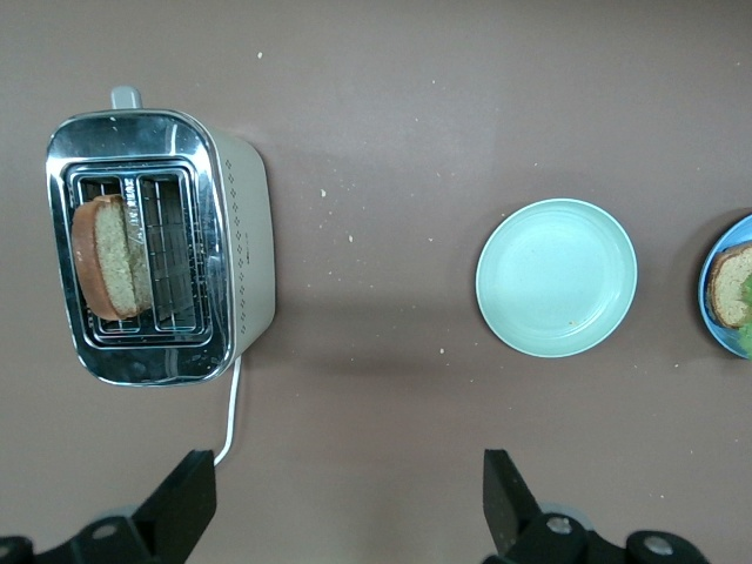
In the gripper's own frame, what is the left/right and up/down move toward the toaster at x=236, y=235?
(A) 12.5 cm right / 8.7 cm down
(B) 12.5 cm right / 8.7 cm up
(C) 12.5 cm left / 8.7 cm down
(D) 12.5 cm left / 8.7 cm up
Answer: (D) 12.5 cm left / 8.7 cm up
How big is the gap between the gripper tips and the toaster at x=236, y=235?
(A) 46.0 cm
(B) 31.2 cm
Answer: (B) 31.2 cm
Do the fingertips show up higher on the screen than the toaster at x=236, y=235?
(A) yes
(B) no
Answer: (B) no
